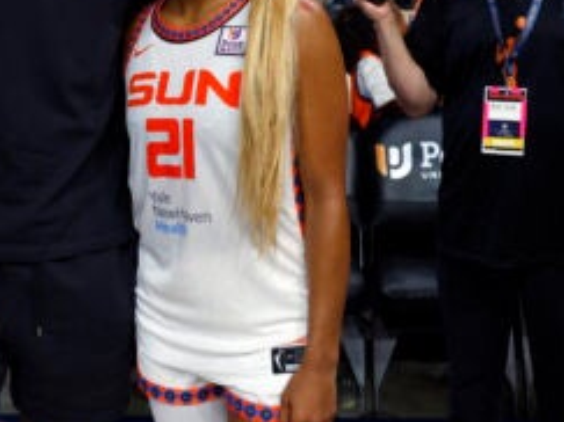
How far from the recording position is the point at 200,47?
250 centimetres

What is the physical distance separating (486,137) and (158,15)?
109 centimetres

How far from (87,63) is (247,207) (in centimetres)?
40

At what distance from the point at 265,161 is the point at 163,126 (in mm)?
200

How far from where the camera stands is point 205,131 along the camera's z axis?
2.49 meters

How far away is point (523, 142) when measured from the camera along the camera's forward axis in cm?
331

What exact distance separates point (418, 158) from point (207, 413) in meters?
2.42

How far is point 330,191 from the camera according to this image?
2.57 m

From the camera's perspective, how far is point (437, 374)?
5.21 metres

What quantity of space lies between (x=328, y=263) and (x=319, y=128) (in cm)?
25

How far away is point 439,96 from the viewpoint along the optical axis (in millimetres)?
3637

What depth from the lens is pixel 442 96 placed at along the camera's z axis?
11.6 feet

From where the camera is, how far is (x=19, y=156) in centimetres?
246

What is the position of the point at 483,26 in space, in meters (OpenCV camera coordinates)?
(0.50, -0.46, 3.37)

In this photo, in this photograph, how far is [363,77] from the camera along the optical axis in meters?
5.22

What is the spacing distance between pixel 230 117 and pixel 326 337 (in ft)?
1.48

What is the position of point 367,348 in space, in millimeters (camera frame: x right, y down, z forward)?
(289, 471, 4755)

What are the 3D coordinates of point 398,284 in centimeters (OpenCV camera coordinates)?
(39, 25, 470)
